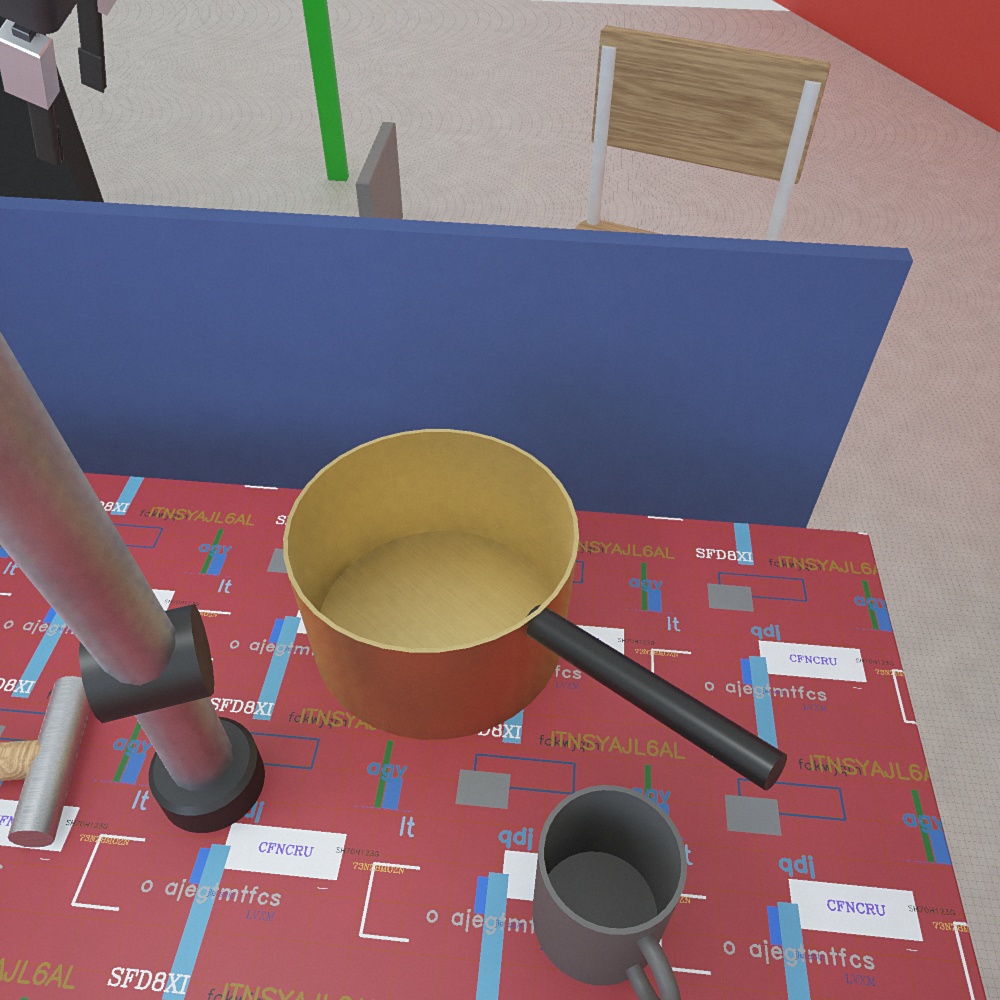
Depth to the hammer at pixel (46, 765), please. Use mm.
567mm
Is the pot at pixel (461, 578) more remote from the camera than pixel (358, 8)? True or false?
False
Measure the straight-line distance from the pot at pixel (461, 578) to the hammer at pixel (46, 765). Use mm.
317mm
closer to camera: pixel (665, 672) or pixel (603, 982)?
Pixel (603, 982)
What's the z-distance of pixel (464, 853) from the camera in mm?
557mm
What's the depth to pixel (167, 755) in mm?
514mm
